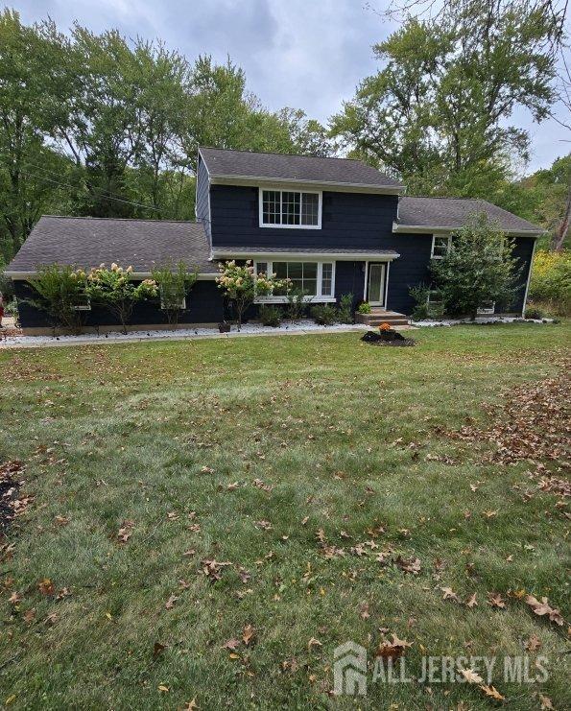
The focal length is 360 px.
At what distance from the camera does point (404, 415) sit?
215 inches

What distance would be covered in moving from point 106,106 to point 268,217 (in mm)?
16631

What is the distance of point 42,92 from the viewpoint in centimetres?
2136

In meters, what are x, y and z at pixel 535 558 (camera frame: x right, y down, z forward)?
(1.93, 1.57, 2.79)

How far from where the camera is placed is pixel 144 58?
75.5 ft

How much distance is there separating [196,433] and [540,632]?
3971mm

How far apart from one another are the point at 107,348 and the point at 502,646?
1053 cm

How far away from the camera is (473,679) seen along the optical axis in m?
1.98

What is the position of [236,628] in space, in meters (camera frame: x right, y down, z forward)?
(-0.31, 1.73, 2.29)

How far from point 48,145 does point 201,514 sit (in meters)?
28.6

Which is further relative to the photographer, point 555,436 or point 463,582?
point 555,436

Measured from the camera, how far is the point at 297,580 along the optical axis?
2660 mm

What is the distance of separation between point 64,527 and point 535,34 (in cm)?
744

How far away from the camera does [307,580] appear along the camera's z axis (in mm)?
2652

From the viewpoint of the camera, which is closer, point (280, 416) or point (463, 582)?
point (463, 582)

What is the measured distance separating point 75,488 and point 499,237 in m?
16.7

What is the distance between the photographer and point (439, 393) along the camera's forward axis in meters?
6.36

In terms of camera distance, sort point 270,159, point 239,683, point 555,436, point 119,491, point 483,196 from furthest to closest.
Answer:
point 483,196
point 270,159
point 555,436
point 119,491
point 239,683

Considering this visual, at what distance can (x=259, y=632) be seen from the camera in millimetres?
2266

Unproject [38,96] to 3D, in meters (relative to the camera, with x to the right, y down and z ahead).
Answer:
(-14.47, -15.21, 21.30)

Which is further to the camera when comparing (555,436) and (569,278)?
(569,278)

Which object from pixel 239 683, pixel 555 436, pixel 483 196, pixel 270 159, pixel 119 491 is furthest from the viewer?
pixel 483 196

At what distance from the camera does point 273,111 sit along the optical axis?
3022cm
